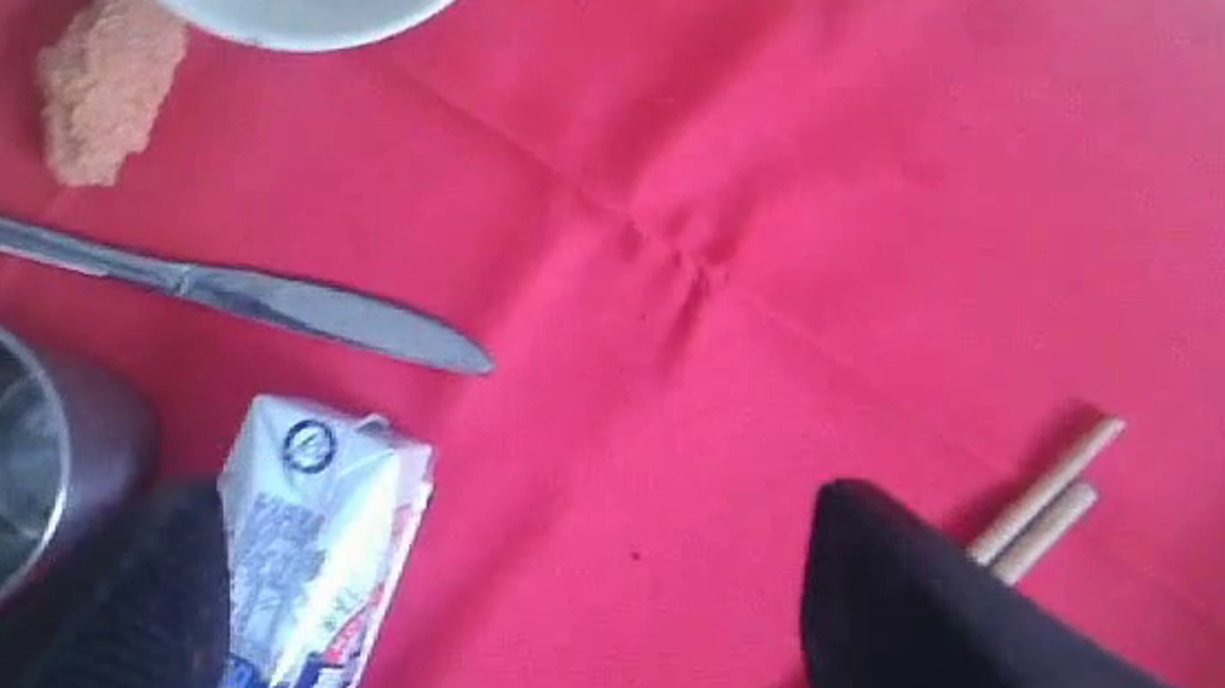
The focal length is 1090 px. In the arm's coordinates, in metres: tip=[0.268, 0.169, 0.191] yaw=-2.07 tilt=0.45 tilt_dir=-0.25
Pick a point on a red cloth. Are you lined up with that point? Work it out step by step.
Red cloth: pixel (805, 162)
Where the gripper would land: (581, 419)
Offset right in the image ~ 0.065 m
Offset up in the image ~ 0.079 m
Image right, in the arm's axes = (cos(yaw), sin(yaw)) = (cos(-2.07), sin(-2.07)) = (-0.479, -0.878)
Image up, in the arm's axes = (-sin(yaw), cos(yaw)) = (0.878, -0.479)
Move = offset right * image right + offset up * image up = 0.065 * (-0.479, -0.878) + 0.079 * (0.878, -0.479) = (0.038, -0.095) m
Goal = tip + move = (0.268, 0.169) + (0.038, -0.095) = (0.306, 0.074) m
Length of the move = sqrt(0.038**2 + (-0.095)**2) = 0.102 m
Lined up (within 0.02 m)? 0.102 >= 0.02, so no
